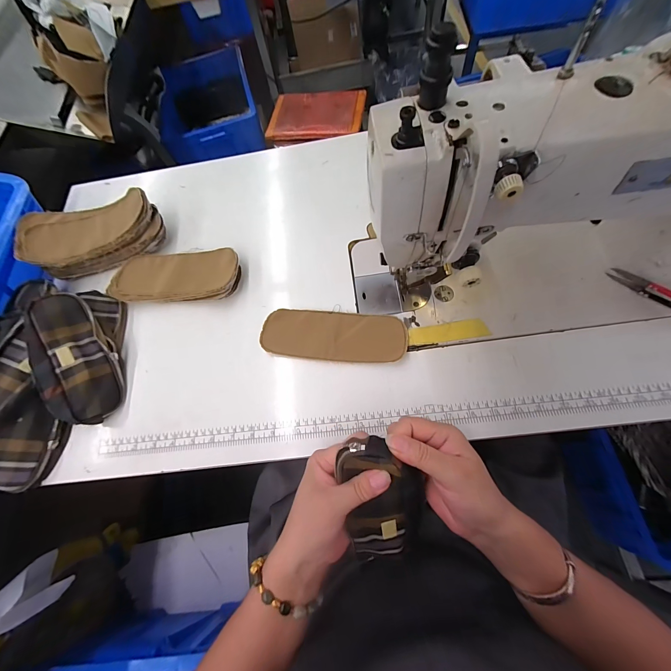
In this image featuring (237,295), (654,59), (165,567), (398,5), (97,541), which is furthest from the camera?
(398,5)

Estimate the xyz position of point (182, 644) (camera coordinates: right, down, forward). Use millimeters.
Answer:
(-238, 482, 452)

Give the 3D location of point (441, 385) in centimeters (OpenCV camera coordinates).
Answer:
(12.6, 6.0, 34.7)

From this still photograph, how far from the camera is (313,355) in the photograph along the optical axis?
1.236ft

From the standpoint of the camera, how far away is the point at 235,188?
51.6 cm

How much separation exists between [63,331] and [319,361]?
34.2cm

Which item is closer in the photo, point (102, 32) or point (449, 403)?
point (449, 403)

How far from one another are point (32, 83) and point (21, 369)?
2.992ft

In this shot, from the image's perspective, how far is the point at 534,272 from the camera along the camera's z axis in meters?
0.38

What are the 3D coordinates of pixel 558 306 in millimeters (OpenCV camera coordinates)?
(283, -37, 369)

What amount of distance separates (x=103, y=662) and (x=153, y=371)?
16.91 inches

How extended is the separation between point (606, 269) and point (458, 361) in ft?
0.73

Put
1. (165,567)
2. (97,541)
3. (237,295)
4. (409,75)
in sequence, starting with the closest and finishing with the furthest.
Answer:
(237,295) → (165,567) → (97,541) → (409,75)

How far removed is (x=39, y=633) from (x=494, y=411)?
0.91 m

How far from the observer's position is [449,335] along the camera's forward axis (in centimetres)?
37.0

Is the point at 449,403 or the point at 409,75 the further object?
the point at 409,75

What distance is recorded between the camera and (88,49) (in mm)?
717

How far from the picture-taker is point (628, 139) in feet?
0.59

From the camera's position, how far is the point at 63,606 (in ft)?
1.95

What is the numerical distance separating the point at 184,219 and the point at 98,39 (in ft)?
2.13

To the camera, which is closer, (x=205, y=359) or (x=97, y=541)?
(x=205, y=359)

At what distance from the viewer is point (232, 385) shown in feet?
1.24

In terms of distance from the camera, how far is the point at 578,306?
363 millimetres
